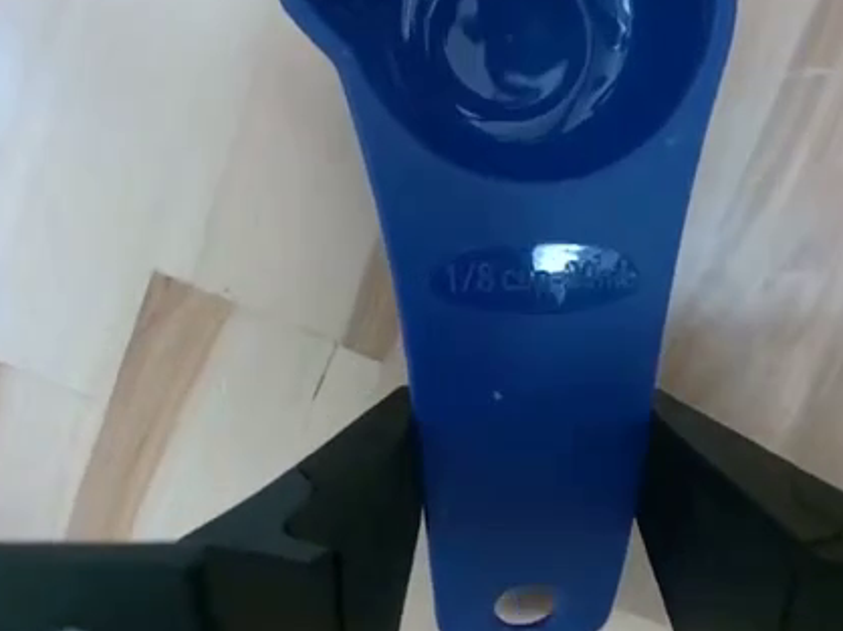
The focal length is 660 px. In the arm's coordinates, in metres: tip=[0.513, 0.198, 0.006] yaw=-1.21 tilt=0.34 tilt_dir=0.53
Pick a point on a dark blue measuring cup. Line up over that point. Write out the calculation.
Dark blue measuring cup: pixel (521, 178)
Going straight down, the gripper lands at: (527, 417)
Offset right in the picture ≈ -0.002 m
Offset up in the picture ≈ 0.034 m
Picture right, in the arm's axes = (cos(yaw), sin(yaw)) = (cos(-1.21), sin(-1.21)) = (0.353, -0.936)
Picture up, in the arm's axes = (-sin(yaw), cos(yaw)) = (0.936, 0.353)
Move = offset right * picture right + offset up * picture up = -0.002 * (0.353, -0.936) + 0.034 * (0.936, 0.353) = (0.031, 0.014) m
Goal = tip + move = (0.513, 0.198) + (0.031, 0.014) = (0.544, 0.212) m
Length of the move = sqrt(0.031^2 + 0.014^2) = 0.034 m
Lined up before the move (within 0.02 m)? 0.034 >= 0.02, so no
